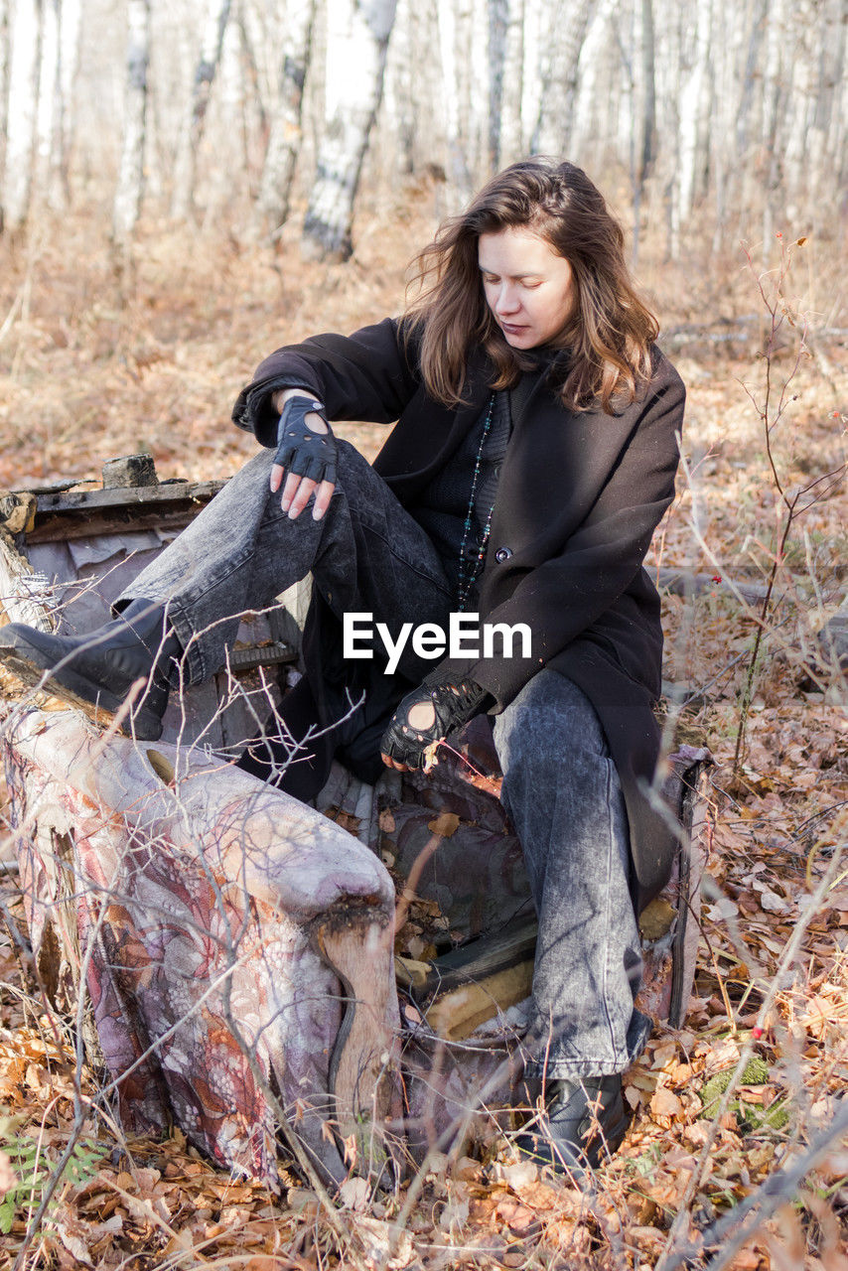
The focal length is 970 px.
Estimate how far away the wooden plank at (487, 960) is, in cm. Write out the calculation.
Opposite edges: (424, 986), (537, 932)
True size ≈ 29.9 cm
Size in pixels = √((537 − 424)² + (986 − 932)²) = 125 px
Depth = focal length × true size / size in pixels = 970 × 29.9 / 125 = 232.0 cm
